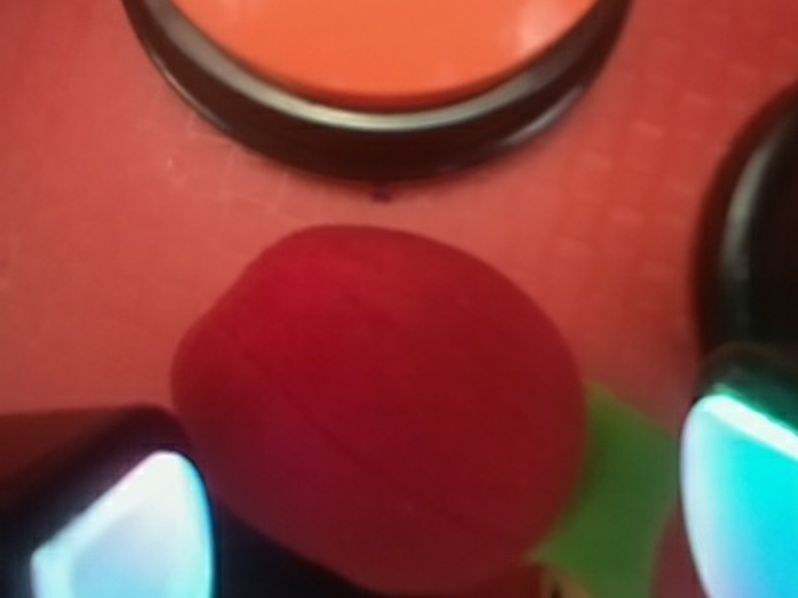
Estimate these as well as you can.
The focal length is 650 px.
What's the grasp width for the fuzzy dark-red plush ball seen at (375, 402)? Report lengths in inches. 2.0 in
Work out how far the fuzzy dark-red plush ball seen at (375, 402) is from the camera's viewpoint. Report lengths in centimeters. 7.2 cm
